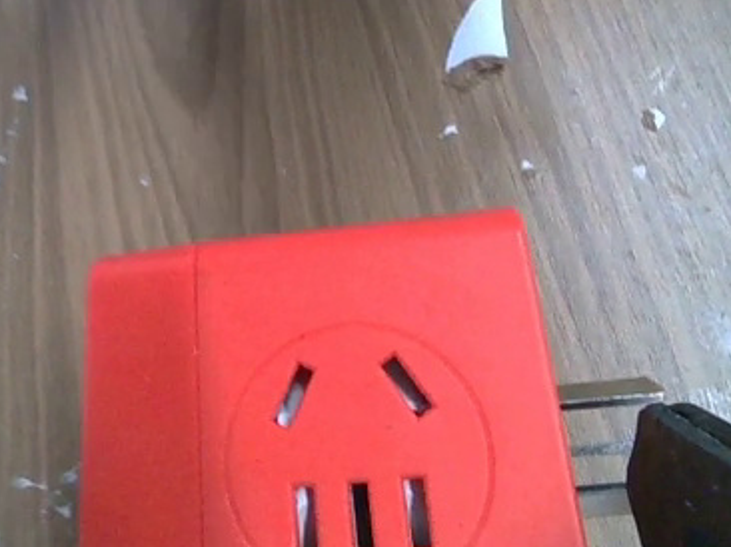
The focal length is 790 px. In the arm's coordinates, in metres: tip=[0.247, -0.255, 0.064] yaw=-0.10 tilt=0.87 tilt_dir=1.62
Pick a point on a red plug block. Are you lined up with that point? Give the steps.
Red plug block: pixel (326, 458)
Where the gripper would land if it went straight down: (275, 458)
Offset right in the picture: about 0.006 m
Offset up in the picture: about 0.000 m
Picture right, in the arm's axes = (cos(yaw), sin(yaw)) = (cos(-0.10), sin(-0.10)) = (0.995, -0.100)
Picture up, in the arm's axes = (-sin(yaw), cos(yaw)) = (0.100, 0.995)
Move = offset right * picture right + offset up * picture up = 0.006 * (0.995, -0.100) + 0.000 * (0.100, 0.995) = (0.006, -0.001) m
Target = tip + move = (0.247, -0.255) + (0.006, -0.001) = (0.253, -0.256) m
Length of the move = sqrt(0.006^2 + (-0.001)^2) = 0.006 m
Lined up (within 0.02 m)? 0.006 < 0.02, so yes
